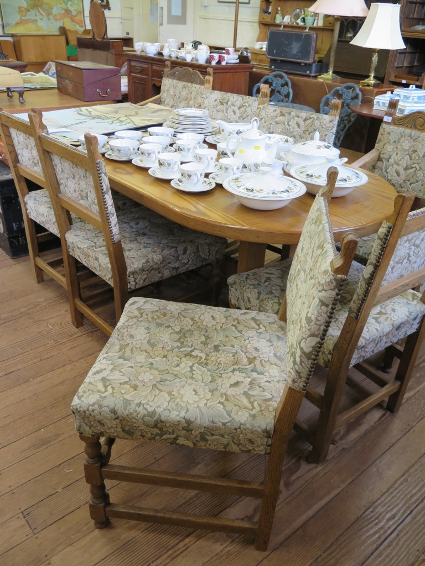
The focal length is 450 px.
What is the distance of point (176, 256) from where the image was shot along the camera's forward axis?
5.70ft

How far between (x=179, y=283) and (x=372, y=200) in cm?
112

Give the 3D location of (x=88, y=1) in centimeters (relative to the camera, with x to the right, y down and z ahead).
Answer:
(-200, -457, 723)

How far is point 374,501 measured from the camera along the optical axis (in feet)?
4.46

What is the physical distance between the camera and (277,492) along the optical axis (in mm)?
1065

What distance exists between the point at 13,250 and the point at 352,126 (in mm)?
3102

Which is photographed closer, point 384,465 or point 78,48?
point 384,465

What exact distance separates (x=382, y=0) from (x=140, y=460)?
4.92 metres

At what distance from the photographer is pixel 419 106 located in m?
3.22

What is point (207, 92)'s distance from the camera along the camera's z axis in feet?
8.79

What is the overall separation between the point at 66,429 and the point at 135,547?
0.49m

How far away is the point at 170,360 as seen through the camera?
1.14 m

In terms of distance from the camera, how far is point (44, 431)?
1526mm

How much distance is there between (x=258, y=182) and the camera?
56.4 inches

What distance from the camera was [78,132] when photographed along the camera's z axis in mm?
2072

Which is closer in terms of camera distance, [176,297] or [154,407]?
[154,407]

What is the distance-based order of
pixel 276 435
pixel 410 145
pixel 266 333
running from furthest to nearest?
pixel 410 145, pixel 266 333, pixel 276 435

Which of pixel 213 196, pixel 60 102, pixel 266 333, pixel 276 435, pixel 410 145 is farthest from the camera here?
pixel 60 102

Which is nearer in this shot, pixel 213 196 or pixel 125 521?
pixel 125 521

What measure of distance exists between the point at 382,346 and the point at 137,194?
0.94m

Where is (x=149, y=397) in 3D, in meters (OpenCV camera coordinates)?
(-0.15, 0.26, 1.02)

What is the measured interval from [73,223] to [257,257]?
2.68ft

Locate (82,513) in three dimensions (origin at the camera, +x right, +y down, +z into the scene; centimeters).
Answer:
(-37, 66, 128)
